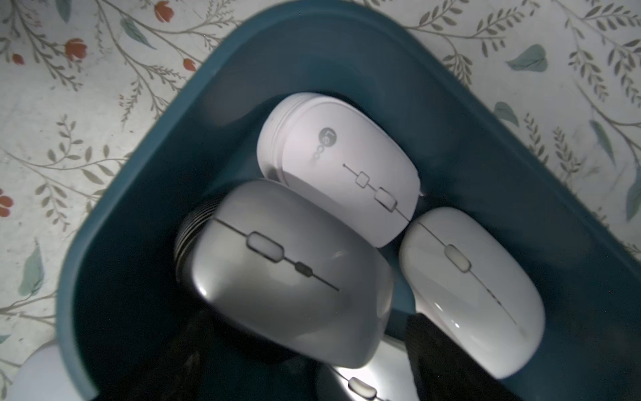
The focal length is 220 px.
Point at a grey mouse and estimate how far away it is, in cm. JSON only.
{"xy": [281, 268], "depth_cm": 9.1}
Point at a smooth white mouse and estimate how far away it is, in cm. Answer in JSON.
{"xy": [477, 295], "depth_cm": 12.9}
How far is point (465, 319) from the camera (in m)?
0.129
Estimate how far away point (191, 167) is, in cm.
9.6
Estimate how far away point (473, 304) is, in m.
0.128
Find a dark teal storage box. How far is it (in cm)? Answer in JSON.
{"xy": [330, 47], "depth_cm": 9.2}
